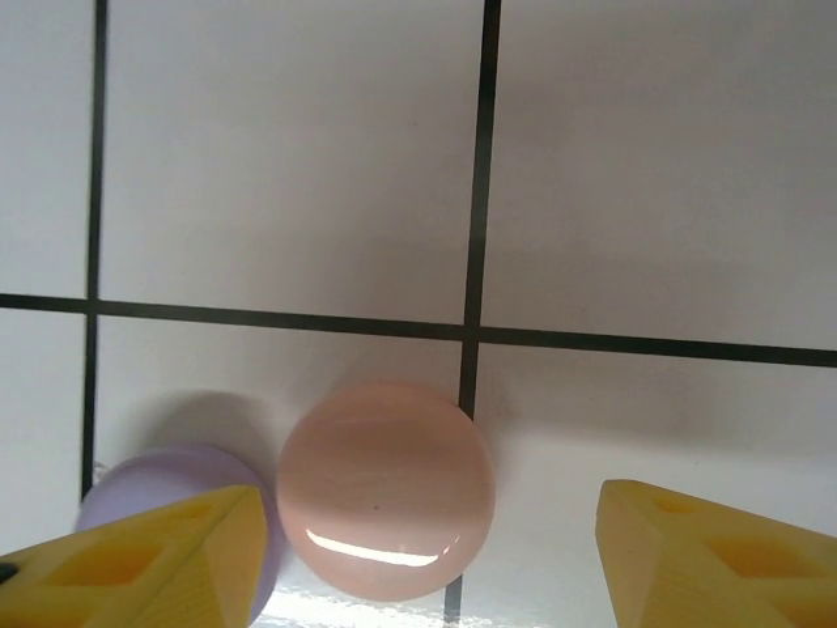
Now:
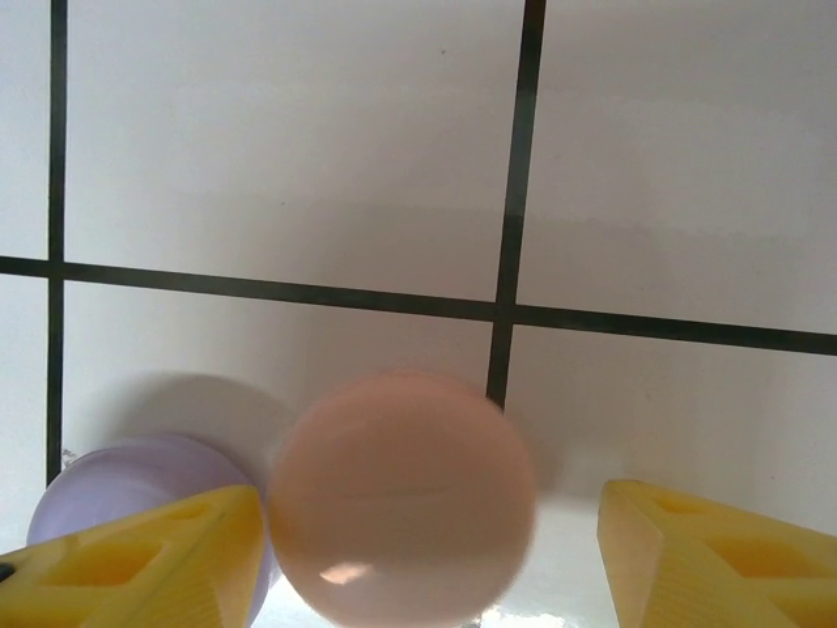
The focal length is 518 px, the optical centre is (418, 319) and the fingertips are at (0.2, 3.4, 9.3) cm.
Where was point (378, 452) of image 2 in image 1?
[367, 449]
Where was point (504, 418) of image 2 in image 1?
[472, 423]
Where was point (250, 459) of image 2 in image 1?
[261, 464]
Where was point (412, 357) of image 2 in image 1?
[395, 374]
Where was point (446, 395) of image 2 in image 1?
[423, 403]
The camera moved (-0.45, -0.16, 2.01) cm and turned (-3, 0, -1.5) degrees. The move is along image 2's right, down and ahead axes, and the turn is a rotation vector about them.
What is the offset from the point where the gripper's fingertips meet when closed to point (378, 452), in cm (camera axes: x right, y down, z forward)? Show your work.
In image 1: (367, 449)
Lens distortion: small
Corrected for the turn = (367, 449) rotated by (3, 0, 1.5) degrees = (365, 419)
Disparity in y = 419 − 452 = -33 px
Pixels from centre = 419 − 319 = 100 px
Depth = (focal length × move down − pixels from centre × move ahead) ÷ disparity = (518 × (-0.16) − 100 × 2.01) ÷ (-33) = (-82.88 − 201) ÷ (-33) = -283.88 ÷ (-33) = 8.6 cm
Right of the camera = (x − centre x) × depth ÷ focal length = (378 − 418) × 8.6 ÷ 518 = -0.7 cm
Down from the camera = (y − centre y) × depth ÷ focal length = (452 − 319) × 8.6 ÷ 518 = 2.2 cm
From the fingertips = (right, down, depth) − fingertips = (-0.7, 2.2, 8.6) − (0.2, 3.4, 9.3) = (-0.9, -1.2, -0.7) cm
Would closing now pinch that exact spot? maybe
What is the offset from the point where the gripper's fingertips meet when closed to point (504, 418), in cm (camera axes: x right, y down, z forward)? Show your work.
In image 1: (472, 423)
Lens distortion: small
Corrected for the turn = (472, 423) rotated by (3, 0, 1.5) degrees = (469, 396)
Disparity in x = 469 − 504 = -35 px
Pixels from centre = 469 − 418 = 51 px
Depth = (focal length × move right − pixels from centre × move ahead) ÷ disparity = (518 × (-0.45) − 51 × 2.01) ÷ (-35) = (-233.1 − 102.51) ÷ (-35) = -335.61 ÷ (-35) = 9.6 cm
Right of the camera = (x − centre x) × depth ÷ focal length = (504 − 418) × 9.6 ÷ 518 = 1.6 cm
Down from the camera = (y − centre y) × depth ÷ focal length = (418 − 319) × 9.6 ÷ 518 = 1.8 cm
From the fingertips = (right, down, depth) − fingertips = (1.6, 1.8, 9.6) − (0.2, 3.4, 9.3) = (1.4, -1.6, 0.3) cm
Would closing now pinch that exact spot? maybe
